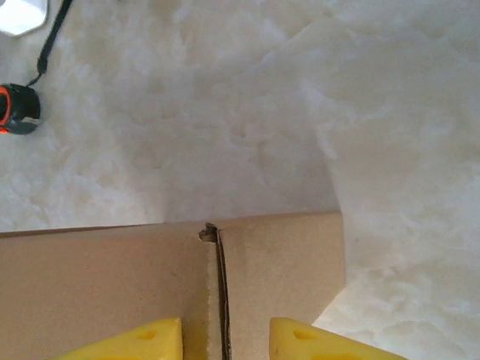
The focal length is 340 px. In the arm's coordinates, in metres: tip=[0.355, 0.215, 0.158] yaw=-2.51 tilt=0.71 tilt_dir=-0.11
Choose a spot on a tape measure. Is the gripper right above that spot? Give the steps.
Tape measure: pixel (14, 105)
Going straight down, the gripper lands at: (227, 334)
Error right in the image ≈ -0.337 m
Error up in the image ≈ 0.149 m
Image right, in the arm's axes = (cos(yaw), sin(yaw)) = (cos(-2.51), sin(-2.51)) = (-0.807, -0.590)
Image up, in the arm's axes = (-sin(yaw), cos(yaw)) = (0.590, -0.807)
Move = error right * image right + error up * image up = -0.337 * (-0.807, -0.590) + 0.149 * (0.590, -0.807) = (0.360, 0.079) m
Goal = tip + move = (0.355, 0.215) + (0.360, 0.079) = (0.715, 0.294) m
Distance to move = sqrt(0.360^2 + 0.079^2) = 0.369 m
Lined up (within 0.02 m)? 0.369 >= 0.02, so no
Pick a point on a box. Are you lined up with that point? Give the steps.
Box: pixel (43, 294)
Going straight down, the gripper lands at: (227, 334)
Error right in the image ≈ -0.079 m
Error up in the image ≈ 0.002 m
Image right, in the arm's axes = (cos(yaw), sin(yaw)) = (cos(-2.51), sin(-2.51)) = (-0.807, -0.590)
Image up, in the arm's axes = (-sin(yaw), cos(yaw)) = (0.590, -0.807)
Move = error right * image right + error up * image up = -0.079 * (-0.807, -0.590) + 0.002 * (0.590, -0.807) = (0.065, 0.045) m
Goal = tip + move = (0.355, 0.215) + (0.065, 0.045) = (0.420, 0.260) m
Distance to move = sqrt(0.065^2 + 0.045^2) = 0.079 m
Lined up (within 0.02 m)? 0.079 >= 0.02, so no
